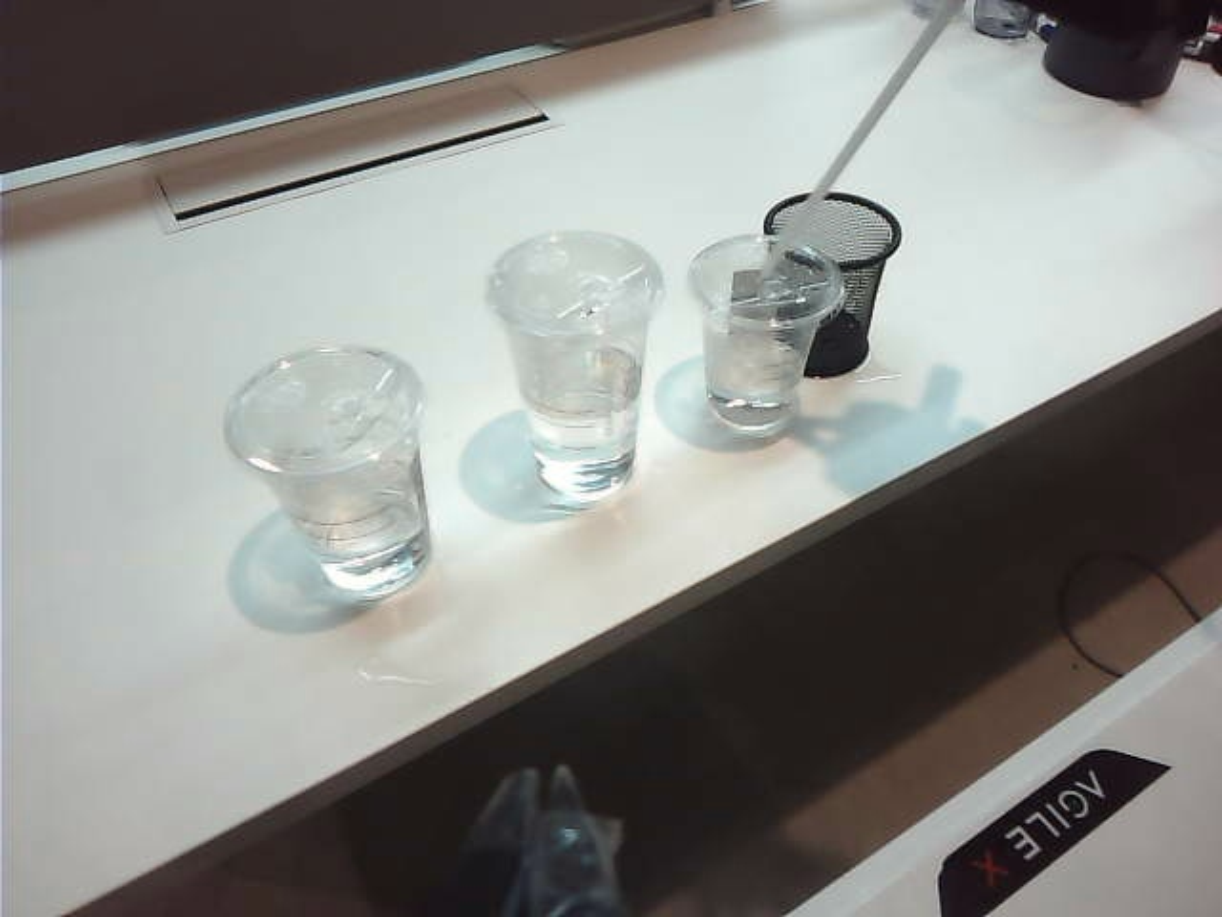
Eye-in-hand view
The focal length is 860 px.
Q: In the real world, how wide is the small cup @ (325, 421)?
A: Something like 3.3 in.
